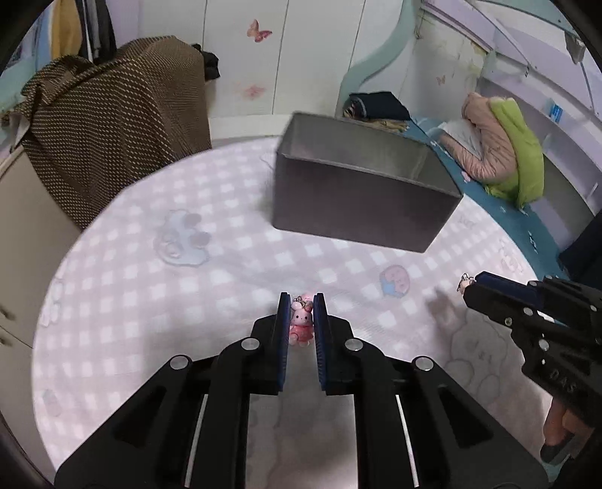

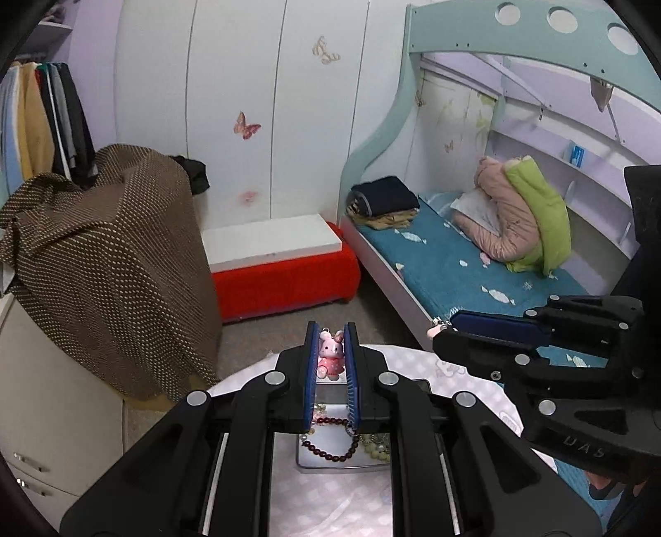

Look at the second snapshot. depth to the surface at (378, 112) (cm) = 112
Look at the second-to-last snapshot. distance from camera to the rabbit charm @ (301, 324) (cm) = 12
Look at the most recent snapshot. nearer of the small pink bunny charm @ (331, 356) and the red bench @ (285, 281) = small pink bunny charm
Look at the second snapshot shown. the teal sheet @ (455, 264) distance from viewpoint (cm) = 103
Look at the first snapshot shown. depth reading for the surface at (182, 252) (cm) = 16
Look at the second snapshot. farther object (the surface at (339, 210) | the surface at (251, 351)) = surface at (339, 210)
